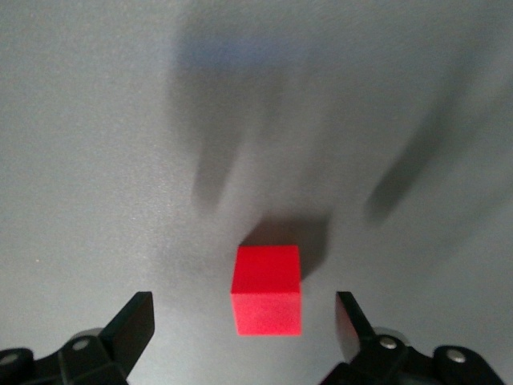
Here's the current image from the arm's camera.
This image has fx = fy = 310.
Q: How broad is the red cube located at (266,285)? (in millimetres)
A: 33 millimetres
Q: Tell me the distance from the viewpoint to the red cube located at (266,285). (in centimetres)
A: 14.9 centimetres
